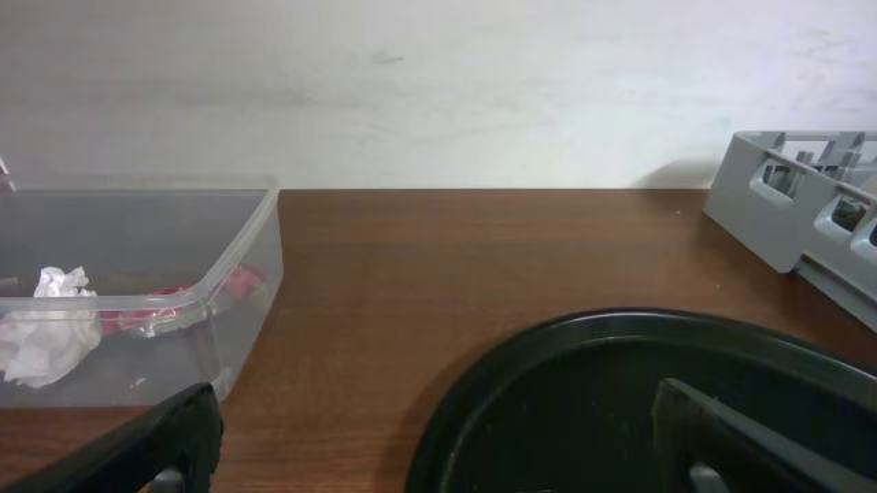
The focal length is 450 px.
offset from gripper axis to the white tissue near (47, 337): 0.225 metres to the left; 0.085 metres down
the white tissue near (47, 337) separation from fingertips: 0.275 metres
